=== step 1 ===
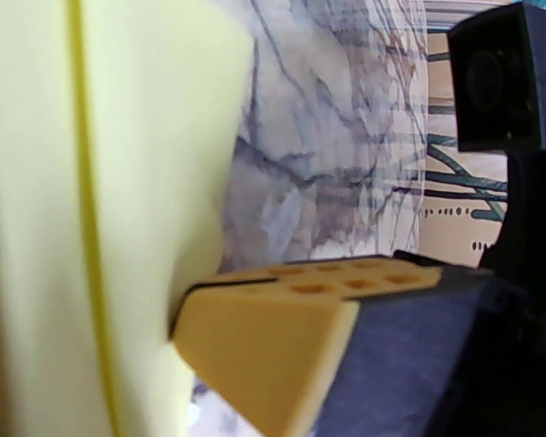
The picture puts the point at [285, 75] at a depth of 16.7 centimetres.
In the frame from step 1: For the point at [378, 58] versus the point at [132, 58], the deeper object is the point at [378, 58].
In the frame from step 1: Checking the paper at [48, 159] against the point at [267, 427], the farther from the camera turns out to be the point at [267, 427].
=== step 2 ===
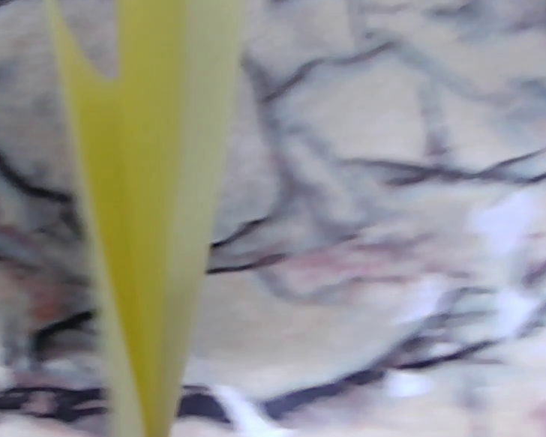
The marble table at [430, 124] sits 18.1 centimetres from the camera.
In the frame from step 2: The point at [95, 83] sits 15.9 centimetres from the camera.
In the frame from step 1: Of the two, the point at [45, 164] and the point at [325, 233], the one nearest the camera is the point at [45, 164].
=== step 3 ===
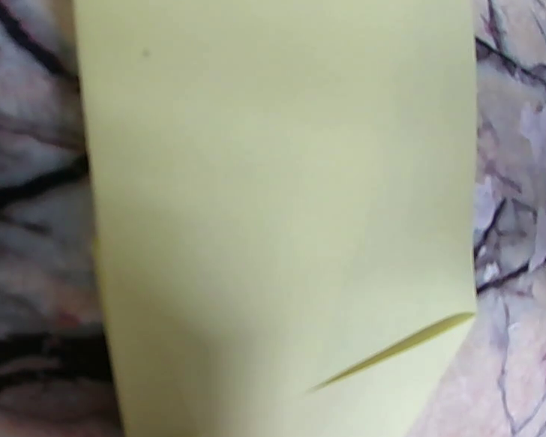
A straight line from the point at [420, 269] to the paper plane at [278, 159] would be 5.1 centimetres long.
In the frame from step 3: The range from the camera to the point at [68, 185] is 7.8 centimetres.
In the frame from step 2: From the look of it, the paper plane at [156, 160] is 16.3 centimetres from the camera.
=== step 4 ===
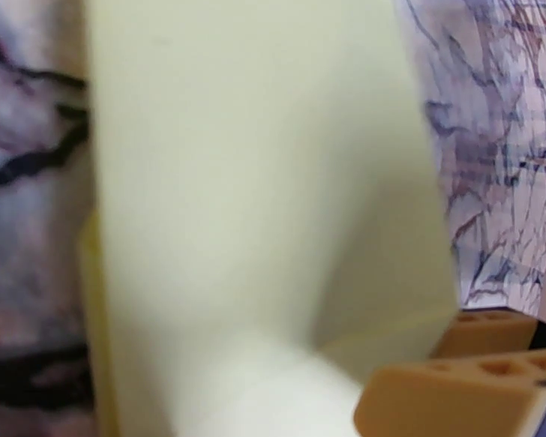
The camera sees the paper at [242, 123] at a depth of 10.0 centimetres.
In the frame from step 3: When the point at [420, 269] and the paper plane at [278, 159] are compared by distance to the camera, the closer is the paper plane at [278, 159].
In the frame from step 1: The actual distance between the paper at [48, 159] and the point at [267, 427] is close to 6.6 centimetres.
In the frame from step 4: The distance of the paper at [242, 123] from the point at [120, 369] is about 5.3 centimetres.
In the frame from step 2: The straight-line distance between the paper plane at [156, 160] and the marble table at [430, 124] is 10.3 centimetres.
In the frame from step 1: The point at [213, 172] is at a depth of 12.4 centimetres.
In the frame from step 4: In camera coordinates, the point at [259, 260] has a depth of 10.9 centimetres.
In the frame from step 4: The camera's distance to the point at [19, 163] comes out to 6.6 centimetres.
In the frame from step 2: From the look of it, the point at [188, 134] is 16.6 centimetres from the camera.
